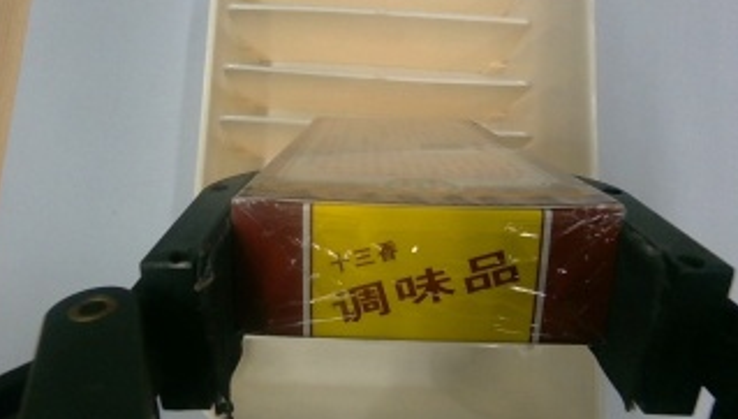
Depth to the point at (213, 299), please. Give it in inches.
2.9 inches
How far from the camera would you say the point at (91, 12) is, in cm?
25.4 centimetres
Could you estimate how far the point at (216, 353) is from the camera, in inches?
2.9 inches
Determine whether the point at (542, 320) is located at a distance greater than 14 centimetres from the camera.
nope
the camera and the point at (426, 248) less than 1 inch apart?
nope
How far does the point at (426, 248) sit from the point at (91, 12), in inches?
10.2 inches
